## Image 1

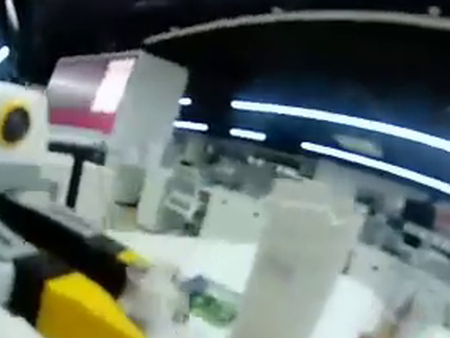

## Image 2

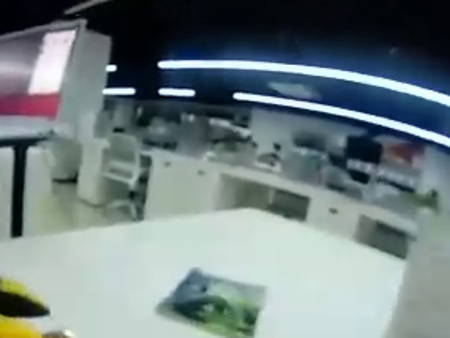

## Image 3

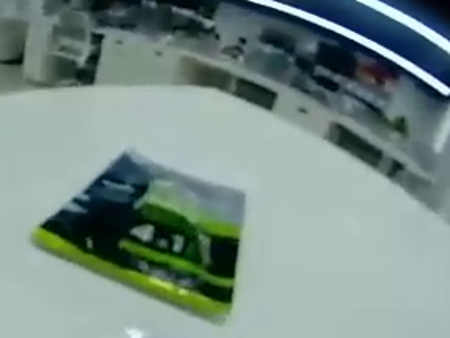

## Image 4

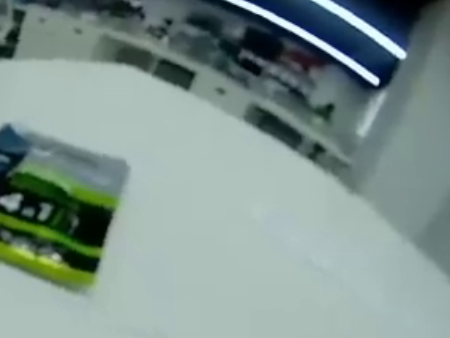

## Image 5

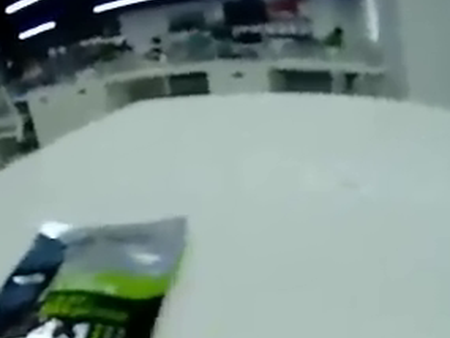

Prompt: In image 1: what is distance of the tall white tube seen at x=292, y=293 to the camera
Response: approximately 0.5 feet

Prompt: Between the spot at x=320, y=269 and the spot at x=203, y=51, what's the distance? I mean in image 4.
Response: approximately 15.7 feet

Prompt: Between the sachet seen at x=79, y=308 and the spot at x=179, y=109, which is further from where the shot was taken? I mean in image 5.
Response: the spot at x=179, y=109

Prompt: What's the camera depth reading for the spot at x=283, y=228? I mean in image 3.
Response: approximately 1.0 feet

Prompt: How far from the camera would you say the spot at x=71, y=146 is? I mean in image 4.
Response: approximately 0.9 feet

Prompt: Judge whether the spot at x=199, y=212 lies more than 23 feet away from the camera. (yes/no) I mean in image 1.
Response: no

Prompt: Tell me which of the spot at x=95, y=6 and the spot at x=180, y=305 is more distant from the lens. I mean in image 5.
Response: the spot at x=95, y=6

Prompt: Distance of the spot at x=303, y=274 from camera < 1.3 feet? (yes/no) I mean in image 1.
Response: yes

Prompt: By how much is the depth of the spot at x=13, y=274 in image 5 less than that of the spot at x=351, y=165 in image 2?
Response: 15.5 feet

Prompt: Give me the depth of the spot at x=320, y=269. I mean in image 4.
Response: approximately 1.1 feet

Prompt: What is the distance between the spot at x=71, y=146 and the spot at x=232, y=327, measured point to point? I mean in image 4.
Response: approximately 0.7 feet

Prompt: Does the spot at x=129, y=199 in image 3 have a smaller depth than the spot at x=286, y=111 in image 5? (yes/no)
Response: yes

